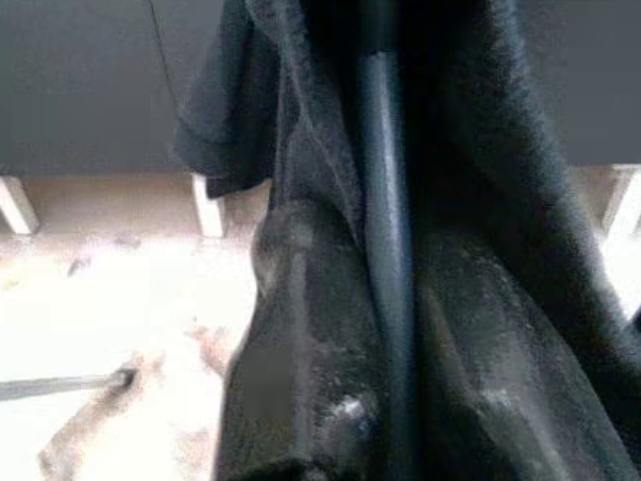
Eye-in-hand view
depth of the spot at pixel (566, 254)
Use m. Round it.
about 0.07 m
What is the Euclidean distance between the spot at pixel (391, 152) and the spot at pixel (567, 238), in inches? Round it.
about 1 in
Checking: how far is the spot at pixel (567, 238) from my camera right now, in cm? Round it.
about 7 cm
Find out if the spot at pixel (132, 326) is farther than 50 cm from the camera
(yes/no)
yes
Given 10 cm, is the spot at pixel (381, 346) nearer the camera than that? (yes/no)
yes
